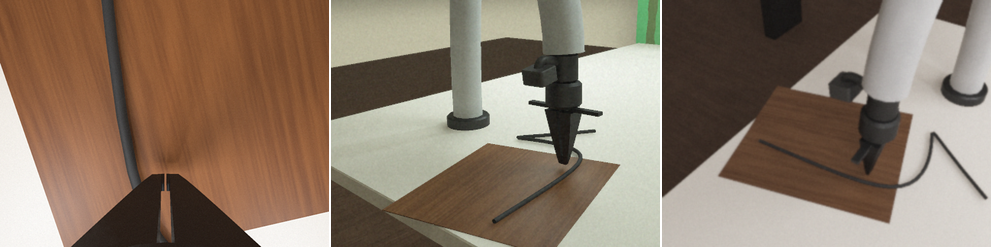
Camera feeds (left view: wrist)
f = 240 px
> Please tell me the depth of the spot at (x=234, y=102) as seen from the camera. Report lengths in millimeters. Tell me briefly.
The spot at (x=234, y=102) is at a depth of 144 mm.
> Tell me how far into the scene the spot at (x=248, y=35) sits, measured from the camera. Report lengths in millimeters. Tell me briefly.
The spot at (x=248, y=35) lies at roughly 139 mm from the camera.
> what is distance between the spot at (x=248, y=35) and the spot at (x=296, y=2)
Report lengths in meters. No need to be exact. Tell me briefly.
The straight-line distance between the spot at (x=248, y=35) and the spot at (x=296, y=2) is 0.03 m.
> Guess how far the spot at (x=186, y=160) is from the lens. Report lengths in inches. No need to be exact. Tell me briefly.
The distance from the camera to the spot at (x=186, y=160) is 6 in.
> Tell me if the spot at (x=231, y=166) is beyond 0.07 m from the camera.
yes
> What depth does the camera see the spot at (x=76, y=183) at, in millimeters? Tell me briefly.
Measured from the camera, the spot at (x=76, y=183) is 154 mm away.
